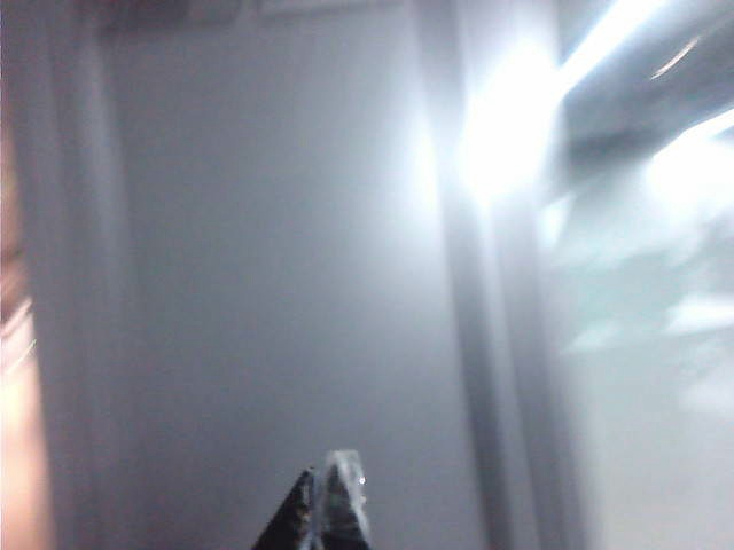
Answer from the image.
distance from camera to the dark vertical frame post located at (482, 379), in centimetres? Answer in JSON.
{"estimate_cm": 32.0}
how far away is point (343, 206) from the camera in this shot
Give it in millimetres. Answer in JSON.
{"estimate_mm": 322}
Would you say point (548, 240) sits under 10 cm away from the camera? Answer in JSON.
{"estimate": false}
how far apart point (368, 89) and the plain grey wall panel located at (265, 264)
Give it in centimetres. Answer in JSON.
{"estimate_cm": 12.7}
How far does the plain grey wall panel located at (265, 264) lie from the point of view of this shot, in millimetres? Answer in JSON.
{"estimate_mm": 313}
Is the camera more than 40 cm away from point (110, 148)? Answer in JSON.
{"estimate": false}
